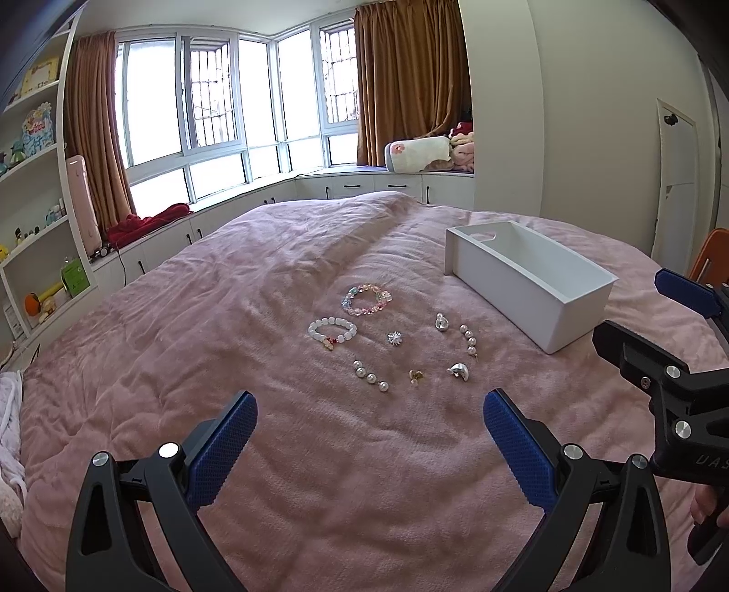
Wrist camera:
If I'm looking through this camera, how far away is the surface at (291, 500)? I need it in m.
0.210 meters
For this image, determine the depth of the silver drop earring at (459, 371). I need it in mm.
336 millimeters
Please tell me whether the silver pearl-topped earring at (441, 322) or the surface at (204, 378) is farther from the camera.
the silver pearl-topped earring at (441, 322)
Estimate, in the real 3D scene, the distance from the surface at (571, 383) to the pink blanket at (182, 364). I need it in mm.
541 millimeters
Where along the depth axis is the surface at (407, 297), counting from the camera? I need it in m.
0.461 meters
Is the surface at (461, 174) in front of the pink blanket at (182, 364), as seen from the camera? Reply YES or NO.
NO
